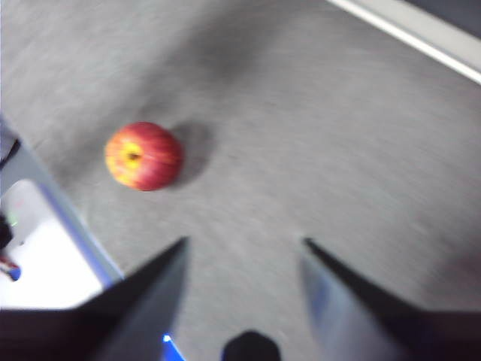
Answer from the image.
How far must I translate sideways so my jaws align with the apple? Laterally, the apple lies away from the gripper tips by 10.1 cm left.
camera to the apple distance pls The range from the camera to the apple is 33.8 cm.
